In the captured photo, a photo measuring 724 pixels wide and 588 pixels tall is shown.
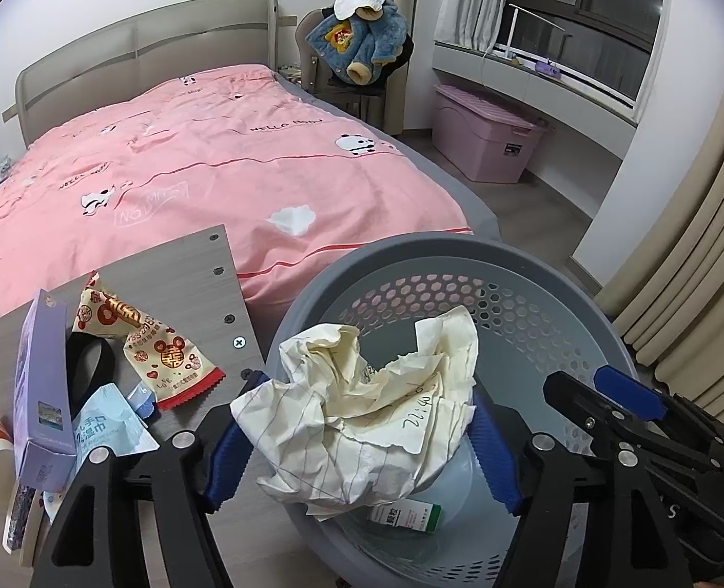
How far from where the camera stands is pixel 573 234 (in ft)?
4.879

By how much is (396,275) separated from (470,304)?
0.086m

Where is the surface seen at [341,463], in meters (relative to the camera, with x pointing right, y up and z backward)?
(-0.006, -0.052, -0.088)

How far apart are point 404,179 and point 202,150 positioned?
1.234ft

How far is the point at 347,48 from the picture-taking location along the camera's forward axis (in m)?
1.076

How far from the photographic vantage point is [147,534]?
0.342 ft

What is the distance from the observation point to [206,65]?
1.441 meters

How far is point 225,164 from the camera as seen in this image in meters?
0.461

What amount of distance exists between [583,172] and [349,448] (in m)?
2.106

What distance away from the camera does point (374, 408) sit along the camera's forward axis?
0.100 m

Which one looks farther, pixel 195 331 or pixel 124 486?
pixel 195 331

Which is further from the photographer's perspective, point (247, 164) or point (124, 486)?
point (247, 164)

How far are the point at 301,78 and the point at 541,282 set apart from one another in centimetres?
165.2

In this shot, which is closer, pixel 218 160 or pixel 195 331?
pixel 195 331

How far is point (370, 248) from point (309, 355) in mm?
133

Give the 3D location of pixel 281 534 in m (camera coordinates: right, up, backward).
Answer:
(-0.041, -0.122, -0.122)

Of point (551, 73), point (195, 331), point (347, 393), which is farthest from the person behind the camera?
point (551, 73)

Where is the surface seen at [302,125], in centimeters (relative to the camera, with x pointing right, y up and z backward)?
(-15.3, 43.6, -72.2)

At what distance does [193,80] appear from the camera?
129.9cm

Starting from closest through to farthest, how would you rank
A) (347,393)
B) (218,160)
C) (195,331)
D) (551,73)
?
(347,393)
(195,331)
(218,160)
(551,73)

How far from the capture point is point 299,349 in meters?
0.105

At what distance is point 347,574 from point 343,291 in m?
0.170

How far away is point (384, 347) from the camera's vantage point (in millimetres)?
305
